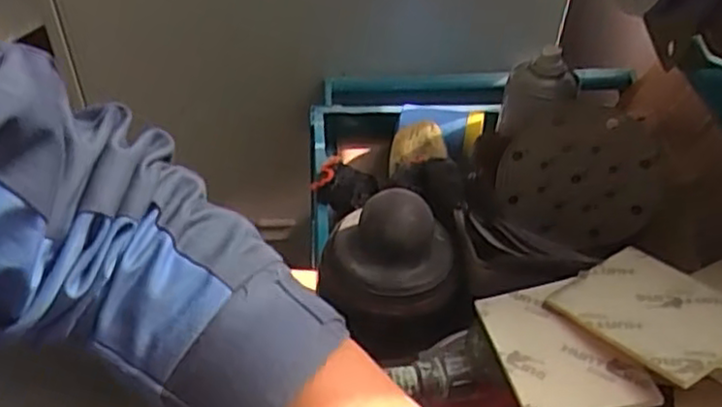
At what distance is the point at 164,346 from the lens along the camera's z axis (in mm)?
303

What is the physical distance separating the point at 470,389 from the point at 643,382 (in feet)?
0.346

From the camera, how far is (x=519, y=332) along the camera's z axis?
0.443 metres

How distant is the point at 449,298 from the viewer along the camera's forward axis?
547 mm

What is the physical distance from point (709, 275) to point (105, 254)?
36.4 centimetres

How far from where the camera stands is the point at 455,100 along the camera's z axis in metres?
0.801

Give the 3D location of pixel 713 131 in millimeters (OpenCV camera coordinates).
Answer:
(325, -66, 679)

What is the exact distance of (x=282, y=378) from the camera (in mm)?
292

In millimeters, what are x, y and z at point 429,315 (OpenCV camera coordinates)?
(53, 87, 557)

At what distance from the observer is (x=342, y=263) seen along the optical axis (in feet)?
1.845

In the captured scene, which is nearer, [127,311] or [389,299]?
[127,311]

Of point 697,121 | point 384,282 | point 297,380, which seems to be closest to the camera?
point 297,380

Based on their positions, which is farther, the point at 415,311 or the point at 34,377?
the point at 34,377

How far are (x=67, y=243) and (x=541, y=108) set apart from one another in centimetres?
45.2

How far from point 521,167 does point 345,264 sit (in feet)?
0.661

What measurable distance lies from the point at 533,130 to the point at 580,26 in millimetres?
226

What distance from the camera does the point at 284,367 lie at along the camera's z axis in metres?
0.294

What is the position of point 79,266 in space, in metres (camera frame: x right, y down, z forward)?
(-0.120, 0.027, 0.297)

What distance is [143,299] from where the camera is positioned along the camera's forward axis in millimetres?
303

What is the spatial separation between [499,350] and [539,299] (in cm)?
4.9

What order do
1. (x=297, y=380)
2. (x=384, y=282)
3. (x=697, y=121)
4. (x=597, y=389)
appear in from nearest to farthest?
1. (x=297, y=380)
2. (x=597, y=389)
3. (x=384, y=282)
4. (x=697, y=121)

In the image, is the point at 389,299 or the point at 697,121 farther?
the point at 697,121

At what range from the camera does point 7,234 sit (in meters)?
0.262
